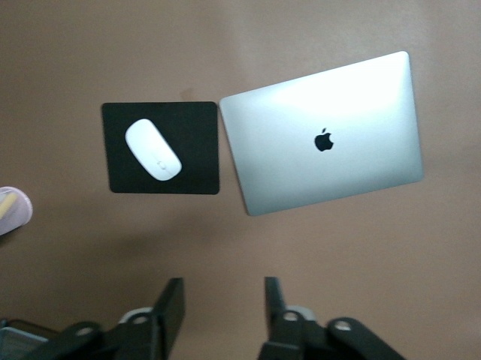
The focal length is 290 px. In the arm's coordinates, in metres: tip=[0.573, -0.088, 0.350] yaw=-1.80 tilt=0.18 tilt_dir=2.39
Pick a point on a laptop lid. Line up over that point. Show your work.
Laptop lid: at (328, 135)
Spot straight below the gripper: (255, 169)
Gap right in the picture ≈ 0.121 m
Gap up in the picture ≈ 0.057 m
Picture right, in the arm's axes = (cos(yaw), sin(yaw)) = (cos(-1.80), sin(-1.80)) = (-0.227, -0.974)
Picture up, in the arm's axes = (-sin(yaw), cos(yaw)) = (0.974, -0.227)
Move = gap right × picture right + gap up × picture up = 0.121 × (-0.227, -0.974) + 0.057 × (0.974, -0.227) = (0.028, -0.131) m
Target = tip + move = (0.573, -0.088) + (0.028, -0.131) = (0.601, -0.219) m
Length of the move = √(0.028² + (-0.131)²) = 0.134 m
Lined up before moving (within 0.02 m)? 0.134 ≥ 0.02, so no
